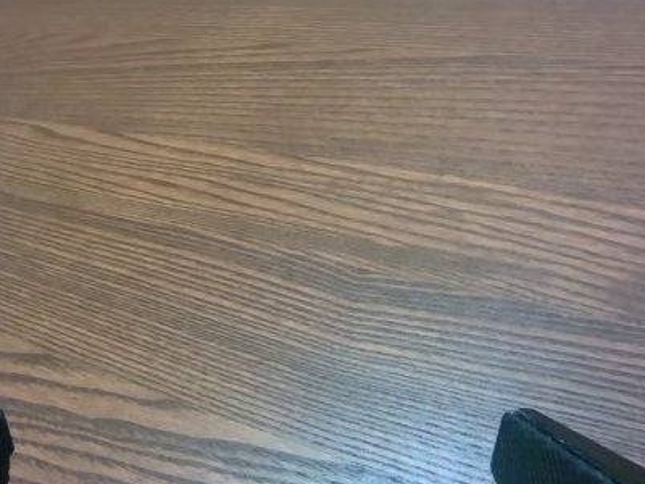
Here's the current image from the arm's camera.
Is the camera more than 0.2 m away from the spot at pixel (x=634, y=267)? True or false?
true
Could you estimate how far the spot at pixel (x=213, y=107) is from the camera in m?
about 0.364 m
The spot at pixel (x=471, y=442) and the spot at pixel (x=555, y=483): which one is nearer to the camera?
the spot at pixel (x=555, y=483)
